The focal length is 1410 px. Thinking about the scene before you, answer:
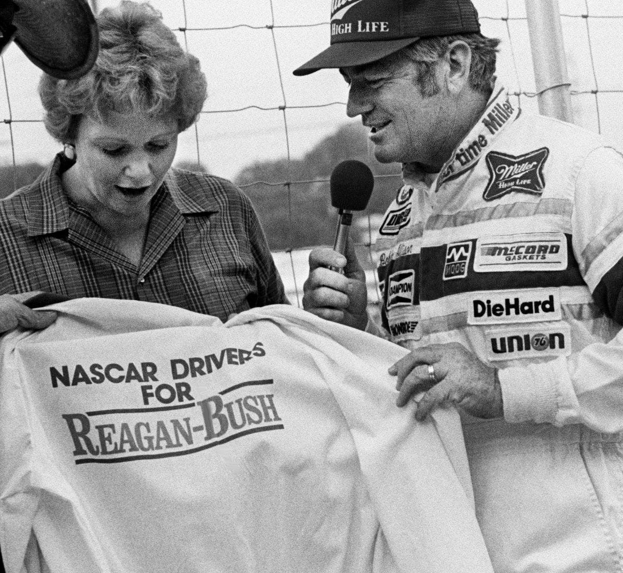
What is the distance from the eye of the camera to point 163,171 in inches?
106

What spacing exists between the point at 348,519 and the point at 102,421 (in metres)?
0.45

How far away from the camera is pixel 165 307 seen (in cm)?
246

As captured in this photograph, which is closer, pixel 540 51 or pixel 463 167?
pixel 463 167

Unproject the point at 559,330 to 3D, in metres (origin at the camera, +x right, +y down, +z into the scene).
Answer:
(0.43, 0.08, 2.49)

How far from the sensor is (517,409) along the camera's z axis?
2383 millimetres

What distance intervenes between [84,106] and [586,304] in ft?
3.29

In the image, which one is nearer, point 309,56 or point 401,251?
point 401,251

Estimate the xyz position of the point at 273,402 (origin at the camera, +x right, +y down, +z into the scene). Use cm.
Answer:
(-6, 20, 241)

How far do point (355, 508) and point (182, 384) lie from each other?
0.36m

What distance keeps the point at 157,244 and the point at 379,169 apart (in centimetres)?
291

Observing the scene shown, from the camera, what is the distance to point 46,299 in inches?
95.3

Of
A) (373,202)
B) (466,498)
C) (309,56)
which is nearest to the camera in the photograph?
(466,498)

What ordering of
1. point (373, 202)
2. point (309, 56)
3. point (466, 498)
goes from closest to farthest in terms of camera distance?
point (466, 498), point (309, 56), point (373, 202)

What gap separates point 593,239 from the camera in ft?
8.03

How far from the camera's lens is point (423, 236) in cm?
266

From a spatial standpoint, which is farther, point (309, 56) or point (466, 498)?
point (309, 56)

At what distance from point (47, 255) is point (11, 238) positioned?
8 centimetres

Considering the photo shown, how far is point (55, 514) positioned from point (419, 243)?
2.94 feet

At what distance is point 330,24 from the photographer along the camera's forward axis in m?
2.78

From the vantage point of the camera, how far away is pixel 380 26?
8.68ft

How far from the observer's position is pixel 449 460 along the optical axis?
2392mm

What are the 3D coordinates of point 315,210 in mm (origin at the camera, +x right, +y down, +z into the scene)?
(19, -378, 7041)
